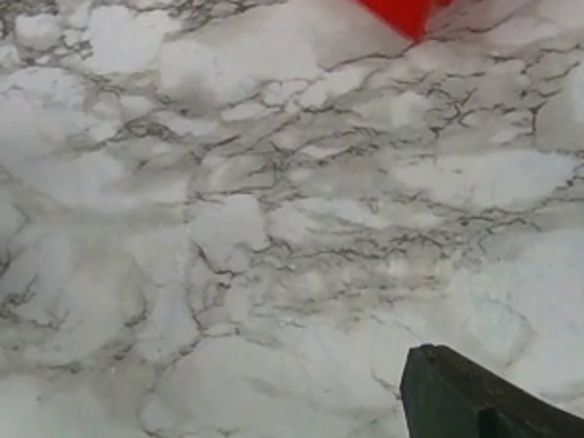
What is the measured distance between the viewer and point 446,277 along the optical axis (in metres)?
0.332

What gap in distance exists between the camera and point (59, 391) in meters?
0.401

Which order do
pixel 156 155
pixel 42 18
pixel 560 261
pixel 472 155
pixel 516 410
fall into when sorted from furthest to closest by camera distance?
pixel 42 18, pixel 156 155, pixel 472 155, pixel 560 261, pixel 516 410

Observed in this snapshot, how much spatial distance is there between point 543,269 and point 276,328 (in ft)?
0.401

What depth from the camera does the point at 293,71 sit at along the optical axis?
38.0 cm

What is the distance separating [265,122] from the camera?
1.249 feet

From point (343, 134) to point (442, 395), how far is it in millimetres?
245

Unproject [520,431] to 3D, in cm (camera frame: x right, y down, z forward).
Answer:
(2.9, 2.7, 9.7)

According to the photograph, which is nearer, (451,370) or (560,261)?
(451,370)

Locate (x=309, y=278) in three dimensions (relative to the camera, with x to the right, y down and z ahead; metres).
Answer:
(0.008, 0.029, 0.356)

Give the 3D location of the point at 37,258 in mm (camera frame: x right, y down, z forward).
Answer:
(-149, 23, 424)

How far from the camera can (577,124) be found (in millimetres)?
323

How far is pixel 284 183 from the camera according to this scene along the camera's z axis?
1.215 ft

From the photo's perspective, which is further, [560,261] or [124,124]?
[124,124]

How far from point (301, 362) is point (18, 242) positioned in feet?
0.632

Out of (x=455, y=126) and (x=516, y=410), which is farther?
(x=455, y=126)

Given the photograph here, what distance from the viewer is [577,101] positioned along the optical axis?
0.325m

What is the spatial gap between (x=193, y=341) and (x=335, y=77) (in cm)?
14.8

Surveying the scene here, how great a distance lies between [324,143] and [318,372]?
10.9 cm

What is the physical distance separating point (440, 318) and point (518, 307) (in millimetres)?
33

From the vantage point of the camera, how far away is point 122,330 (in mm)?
392

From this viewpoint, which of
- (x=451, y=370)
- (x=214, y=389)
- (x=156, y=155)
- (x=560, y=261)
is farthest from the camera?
(x=156, y=155)

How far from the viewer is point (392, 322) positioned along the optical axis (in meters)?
0.337
